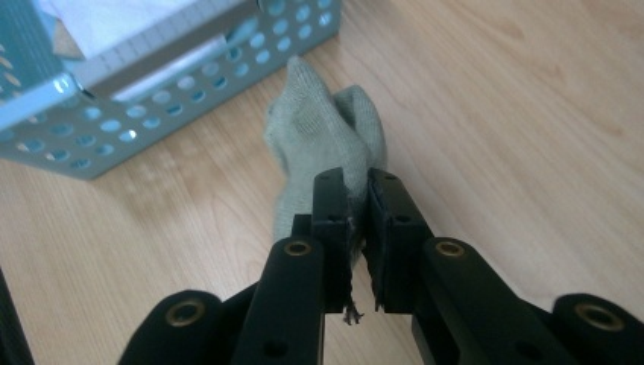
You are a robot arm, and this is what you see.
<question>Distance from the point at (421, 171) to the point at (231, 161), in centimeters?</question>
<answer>11.5 cm</answer>
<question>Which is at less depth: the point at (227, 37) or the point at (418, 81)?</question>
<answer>the point at (227, 37)</answer>
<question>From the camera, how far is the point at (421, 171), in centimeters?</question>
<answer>19.7 cm</answer>
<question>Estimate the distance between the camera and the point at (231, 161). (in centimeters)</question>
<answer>20.4 cm</answer>
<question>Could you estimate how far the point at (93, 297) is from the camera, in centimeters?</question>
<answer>18.6 cm</answer>
